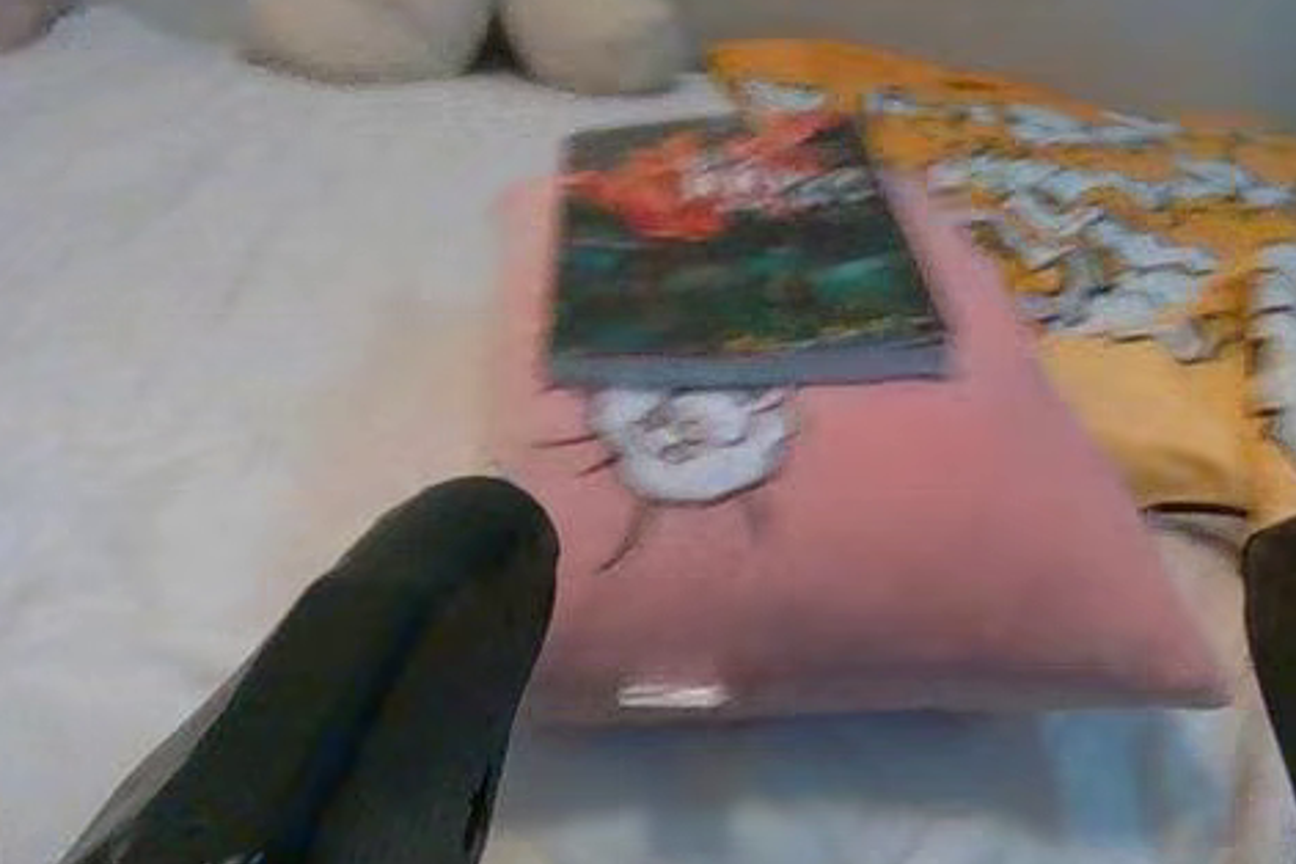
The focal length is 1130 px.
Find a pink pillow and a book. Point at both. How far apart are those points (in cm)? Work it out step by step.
Pink pillow: pixel (895, 543), depth ≈ 35.1 cm
Book: pixel (730, 254), depth ≈ 43.8 cm
Gap across the image ≈ 11.9 cm
Depth gap = 43.8 − 35.1 = 8.7 cm
Distance = √(gap across the image² + depth gap²) = √(11.9² + 8.7²) = 14.7 cm
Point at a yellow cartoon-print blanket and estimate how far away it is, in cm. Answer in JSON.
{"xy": [1280, 323], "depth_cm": 58.4}
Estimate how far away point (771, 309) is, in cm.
40.4
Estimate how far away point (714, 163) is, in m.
0.499
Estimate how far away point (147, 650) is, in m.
0.401
